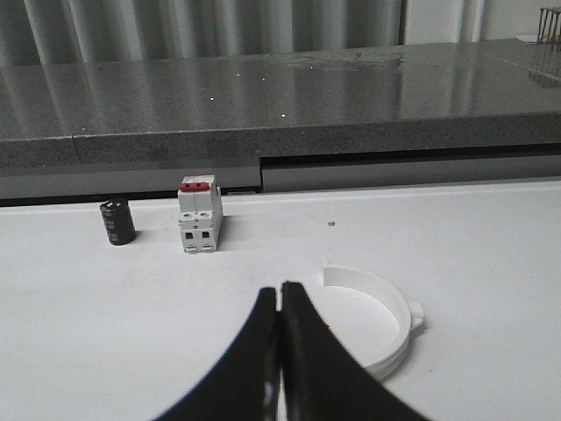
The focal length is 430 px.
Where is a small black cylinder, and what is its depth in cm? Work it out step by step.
Location: (116, 210)
Opposite edges: (112, 199), (124, 244)
Apparent span = √((124 − 112)² + (244 − 199)²) = 47 px
True span ≈ 5.3 cm
Depth = focal length × true span ÷ apparent span = 430 × 5.3 ÷ 47 = 48.5 cm
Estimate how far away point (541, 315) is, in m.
0.36
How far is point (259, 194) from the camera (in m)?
0.59
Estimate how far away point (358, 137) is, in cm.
53.2
